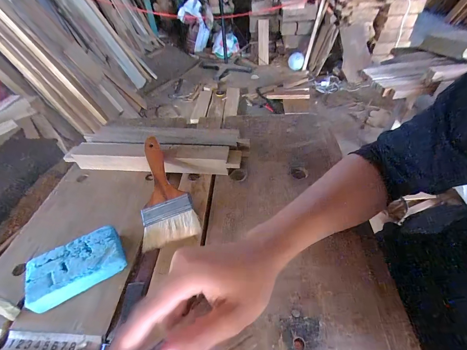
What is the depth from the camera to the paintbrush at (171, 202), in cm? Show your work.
Opposite edges: (154, 136), (156, 248)
Real size across the view ≈ 17.2 cm
Size in pixels = √((156 − 154)² + (248 − 136)²) = 112 px
Focal length ≈ 240 px
Depth = focal length × real size ÷ size in pixels = 240 × 17.2 ÷ 112 = 36.9 cm
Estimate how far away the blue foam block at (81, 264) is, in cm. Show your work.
Opposite edges: (24, 292), (122, 246)
Real size across the view ≈ 13.3 cm
Size in pixels = √((122 − 24)² + (292 − 246)²) = 108 px
Depth = focal length × real size ÷ size in pixels = 240 × 13.3 ÷ 108 = 29.6 cm
